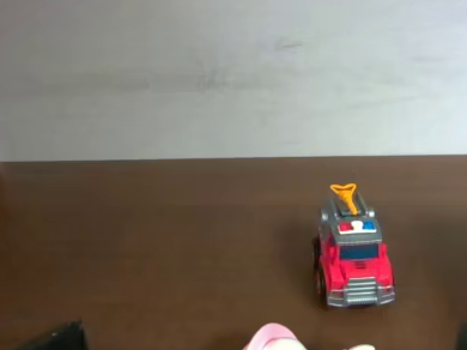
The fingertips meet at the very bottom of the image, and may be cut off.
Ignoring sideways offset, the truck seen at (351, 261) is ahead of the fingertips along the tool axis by 20.3 centimetres.
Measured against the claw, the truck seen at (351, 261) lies right.
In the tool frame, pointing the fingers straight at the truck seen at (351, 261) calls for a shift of 6.5 centimetres right and 11.7 centimetres down.
